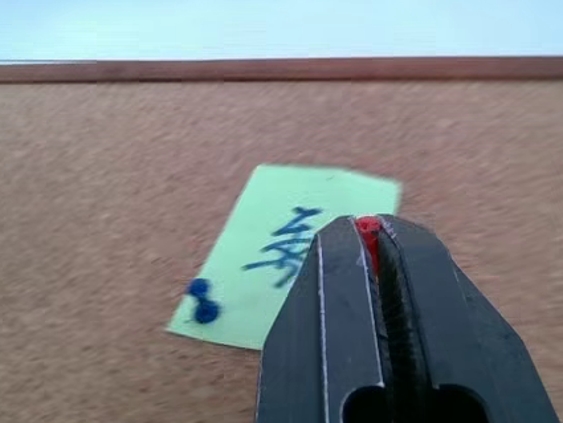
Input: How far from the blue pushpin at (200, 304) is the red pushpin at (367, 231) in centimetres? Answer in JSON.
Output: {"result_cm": 7.4}
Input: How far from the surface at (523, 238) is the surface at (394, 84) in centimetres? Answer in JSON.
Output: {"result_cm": 10.4}
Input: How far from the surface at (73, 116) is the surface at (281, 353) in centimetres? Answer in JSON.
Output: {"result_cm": 21.5}
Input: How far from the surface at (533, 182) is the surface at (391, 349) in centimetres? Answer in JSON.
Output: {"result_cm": 12.3}
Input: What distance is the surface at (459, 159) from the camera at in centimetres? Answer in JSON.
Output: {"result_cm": 18.1}
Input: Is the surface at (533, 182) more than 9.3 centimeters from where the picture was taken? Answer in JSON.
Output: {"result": true}
